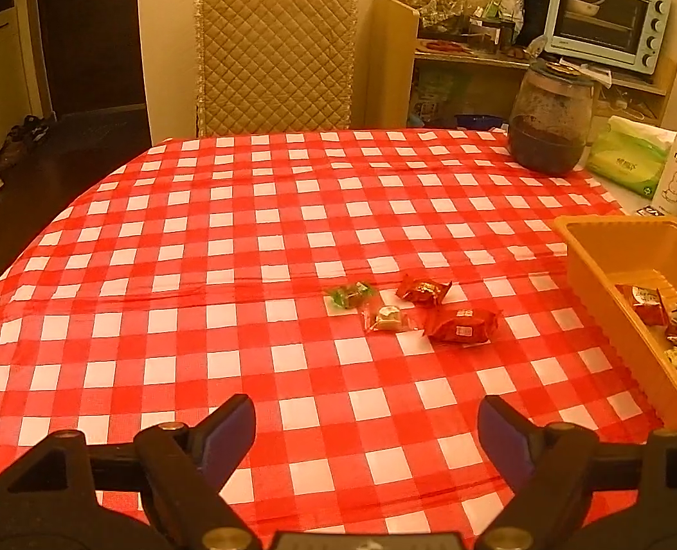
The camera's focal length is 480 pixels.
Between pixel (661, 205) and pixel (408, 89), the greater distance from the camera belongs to pixel (408, 89).
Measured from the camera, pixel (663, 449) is 0.074 m away.
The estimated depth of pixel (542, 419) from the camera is 0.349 m.
